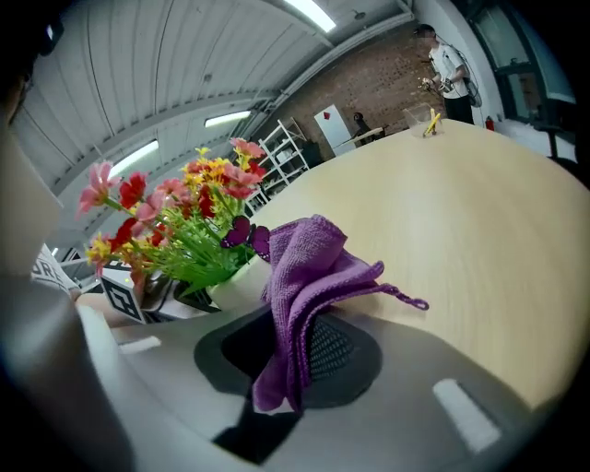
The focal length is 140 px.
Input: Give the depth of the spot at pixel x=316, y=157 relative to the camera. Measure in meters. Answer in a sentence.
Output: The spot at pixel x=316, y=157 lies at roughly 3.24 meters from the camera.
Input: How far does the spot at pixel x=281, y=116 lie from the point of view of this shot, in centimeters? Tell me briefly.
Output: The depth of the spot at pixel x=281, y=116 is 357 centimeters.
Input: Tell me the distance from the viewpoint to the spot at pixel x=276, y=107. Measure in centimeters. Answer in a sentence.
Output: The spot at pixel x=276, y=107 is at a depth of 334 centimeters.
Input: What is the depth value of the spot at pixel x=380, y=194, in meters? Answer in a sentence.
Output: Along the camera's viewing axis, the spot at pixel x=380, y=194 is 0.27 meters out.
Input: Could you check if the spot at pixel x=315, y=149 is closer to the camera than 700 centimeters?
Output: yes
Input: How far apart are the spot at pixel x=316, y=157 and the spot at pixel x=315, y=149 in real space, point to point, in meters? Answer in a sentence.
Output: The estimated distance from the spot at pixel x=315, y=149 to the spot at pixel x=316, y=157 is 0.19 meters.
